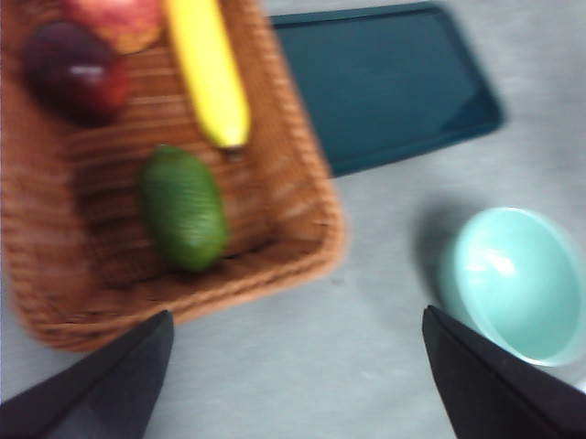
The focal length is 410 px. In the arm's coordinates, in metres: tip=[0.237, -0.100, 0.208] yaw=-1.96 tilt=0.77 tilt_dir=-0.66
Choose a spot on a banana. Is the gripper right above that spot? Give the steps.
Banana: pixel (209, 69)
Spot straight below the gripper: (235, 357)
Offset right in the image: about -0.034 m
Offset up in the image: about 0.197 m
Image right, in the arm's axes = (cos(yaw), sin(yaw)) = (cos(-1.96), sin(-1.96)) = (-0.379, -0.925)
Image up, in the arm's axes = (-sin(yaw), cos(yaw)) = (0.925, -0.379)
Move = offset right * image right + offset up * image up = -0.034 * (-0.379, -0.925) + 0.197 * (0.925, -0.379) = (0.195, -0.043) m
Goal = tip + move = (0.237, -0.100) + (0.195, -0.043) = (0.432, -0.143) m
Distance to move = sqrt(0.195^2 + (-0.043)^2) = 0.200 m
Lined up (within 0.02 m)? 0.200 >= 0.02, so no
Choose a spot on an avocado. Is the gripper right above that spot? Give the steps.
Avocado: pixel (183, 208)
Spot straight below the gripper: (235, 357)
Offset right in the image: about -0.043 m
Offset up in the image: about 0.085 m
Image right, in the arm's axes = (cos(yaw), sin(yaw)) = (cos(-1.96), sin(-1.96)) = (-0.379, -0.925)
Image up, in the arm's axes = (-sin(yaw), cos(yaw)) = (0.925, -0.379)
Move = offset right * image right + offset up * image up = -0.043 * (-0.379, -0.925) + 0.085 * (0.925, -0.379) = (0.095, 0.008) m
Goal = tip + move = (0.237, -0.100) + (0.095, 0.008) = (0.332, -0.092) m
Distance to move = sqrt(0.095^2 + 0.008^2) = 0.095 m
Lined up (within 0.02 m)? 0.095 >= 0.02, so no
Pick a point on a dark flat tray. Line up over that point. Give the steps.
Dark flat tray: pixel (384, 82)
Spot straight below the gripper: (235, 357)
Offset right in the image: about 0.130 m
Offset up in the image: about 0.254 m
Image right, in the arm's axes = (cos(yaw), sin(yaw)) = (cos(-1.96), sin(-1.96)) = (-0.379, -0.925)
Image up, in the arm's axes = (-sin(yaw), cos(yaw)) = (0.925, -0.379)
Move = offset right * image right + offset up * image up = 0.130 * (-0.379, -0.925) + 0.254 * (0.925, -0.379) = (0.186, -0.217) m
Goal = tip + move = (0.237, -0.100) + (0.186, -0.217) = (0.423, -0.317) m
Distance to move = sqrt(0.186^2 + (-0.217)^2) = 0.286 m
Lined up before moving (within 0.02 m)? 0.286 >= 0.02, so no
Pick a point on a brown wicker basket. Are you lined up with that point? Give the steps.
Brown wicker basket: pixel (302, 220)
Spot straight below the gripper: (235, 357)
Offset right in the image: about 0.041 m
Offset up in the image: about 0.093 m
Image right, in the arm's axes = (cos(yaw), sin(yaw)) = (cos(-1.96), sin(-1.96)) = (-0.379, -0.925)
Image up, in the arm's axes = (-sin(yaw), cos(yaw)) = (0.925, -0.379)
Move = offset right * image right + offset up * image up = 0.041 * (-0.379, -0.925) + 0.093 * (0.925, -0.379) = (0.070, -0.073) m
Goal = tip + move = (0.237, -0.100) + (0.070, -0.073) = (0.307, -0.173) m
Distance to move = sqrt(0.070^2 + (-0.073)^2) = 0.101 m
Lined up (within 0.02 m)? 0.101 >= 0.02, so no
